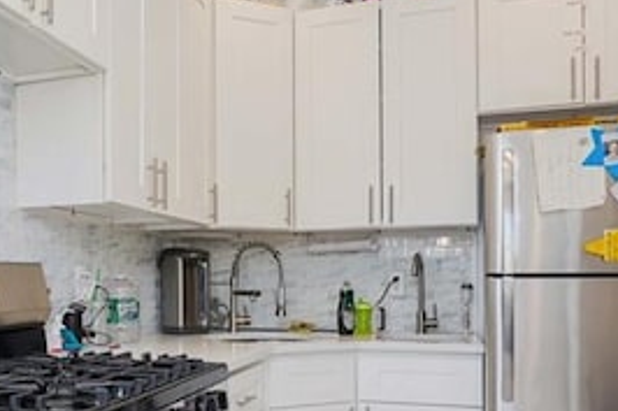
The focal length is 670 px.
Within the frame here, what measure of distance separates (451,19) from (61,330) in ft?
6.75

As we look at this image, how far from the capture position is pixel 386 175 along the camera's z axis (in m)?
3.04

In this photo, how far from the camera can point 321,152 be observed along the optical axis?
3098 millimetres

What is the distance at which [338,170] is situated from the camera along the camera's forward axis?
3081mm

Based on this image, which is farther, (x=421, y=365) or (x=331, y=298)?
(x=331, y=298)

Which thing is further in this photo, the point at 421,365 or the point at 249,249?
the point at 249,249

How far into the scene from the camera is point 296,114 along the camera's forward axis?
312cm

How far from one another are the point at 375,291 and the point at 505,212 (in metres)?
0.95

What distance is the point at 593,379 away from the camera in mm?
2343

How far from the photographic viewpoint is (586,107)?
121 inches

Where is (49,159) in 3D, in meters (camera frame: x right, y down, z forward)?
(-0.80, -0.14, 1.98)

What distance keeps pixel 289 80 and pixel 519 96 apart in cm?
95

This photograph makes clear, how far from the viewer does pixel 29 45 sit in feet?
5.64

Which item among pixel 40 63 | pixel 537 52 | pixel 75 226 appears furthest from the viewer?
pixel 537 52

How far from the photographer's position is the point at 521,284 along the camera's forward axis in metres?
2.42

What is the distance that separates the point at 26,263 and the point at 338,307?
166 cm

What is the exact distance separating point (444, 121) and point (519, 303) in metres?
0.93

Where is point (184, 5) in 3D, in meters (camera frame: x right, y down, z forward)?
(-0.49, -0.75, 2.62)

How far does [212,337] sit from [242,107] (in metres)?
1.01

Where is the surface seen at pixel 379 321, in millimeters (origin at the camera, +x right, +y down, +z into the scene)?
(314, 557, 3228)

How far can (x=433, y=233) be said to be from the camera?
3269 mm

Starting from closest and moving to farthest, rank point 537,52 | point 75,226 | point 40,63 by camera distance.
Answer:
1. point 40,63
2. point 75,226
3. point 537,52

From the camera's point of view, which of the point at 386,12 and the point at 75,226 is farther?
the point at 386,12
